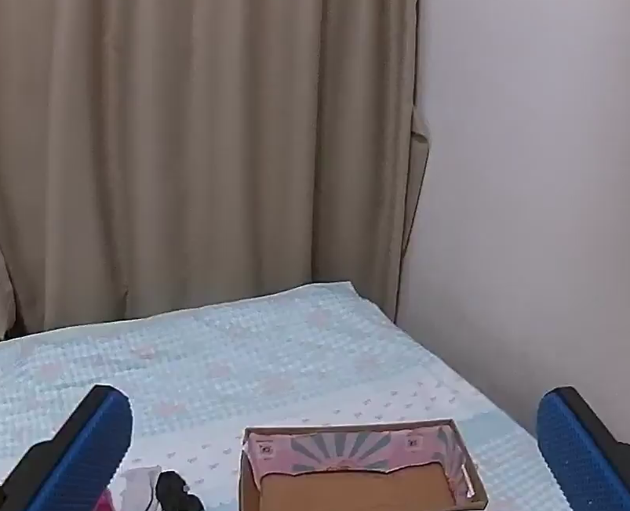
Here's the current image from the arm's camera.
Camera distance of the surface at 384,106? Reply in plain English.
The surface at 384,106 lies at roughly 1.11 m from the camera.
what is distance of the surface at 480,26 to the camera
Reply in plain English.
In this image, the depth of the surface at 480,26 is roughly 0.86 m.
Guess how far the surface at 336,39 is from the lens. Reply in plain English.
From the viewpoint of this photo, the surface at 336,39 is 1.01 m away.
